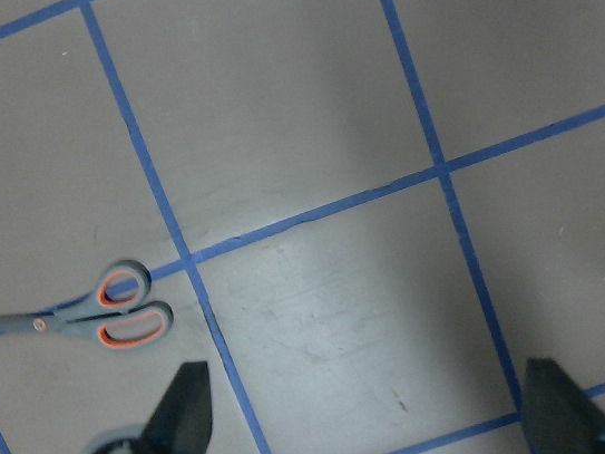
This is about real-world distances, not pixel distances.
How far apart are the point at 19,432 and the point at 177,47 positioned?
0.384m

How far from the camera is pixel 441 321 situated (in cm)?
45.6

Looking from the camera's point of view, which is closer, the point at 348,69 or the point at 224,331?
the point at 348,69

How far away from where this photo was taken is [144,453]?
96 mm

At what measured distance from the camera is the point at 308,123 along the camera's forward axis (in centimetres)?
44.6

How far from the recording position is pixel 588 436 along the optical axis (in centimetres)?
9.7

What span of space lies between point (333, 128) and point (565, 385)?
352mm

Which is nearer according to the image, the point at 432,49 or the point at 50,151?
the point at 432,49

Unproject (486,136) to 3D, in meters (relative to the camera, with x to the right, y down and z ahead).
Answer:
(0.155, -0.076, 0.435)

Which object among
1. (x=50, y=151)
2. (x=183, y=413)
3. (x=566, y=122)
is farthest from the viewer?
(x=50, y=151)

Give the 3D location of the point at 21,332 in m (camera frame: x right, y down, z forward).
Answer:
(-0.256, 0.097, 0.487)

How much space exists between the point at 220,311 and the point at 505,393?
0.268m

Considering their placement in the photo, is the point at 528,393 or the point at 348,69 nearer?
the point at 528,393

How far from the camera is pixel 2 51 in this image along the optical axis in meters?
0.459

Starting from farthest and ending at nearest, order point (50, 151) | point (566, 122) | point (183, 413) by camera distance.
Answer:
1. point (50, 151)
2. point (566, 122)
3. point (183, 413)

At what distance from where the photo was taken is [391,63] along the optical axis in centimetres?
43.4

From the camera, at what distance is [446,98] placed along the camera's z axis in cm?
43.4

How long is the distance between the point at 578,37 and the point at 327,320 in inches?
12.54

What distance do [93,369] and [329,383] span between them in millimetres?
217

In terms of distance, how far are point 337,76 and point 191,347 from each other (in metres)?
0.272

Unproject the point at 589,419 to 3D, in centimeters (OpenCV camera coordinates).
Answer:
(5.8, 3.9, 10.0)

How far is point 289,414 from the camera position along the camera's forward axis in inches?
18.77

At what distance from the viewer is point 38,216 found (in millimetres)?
474
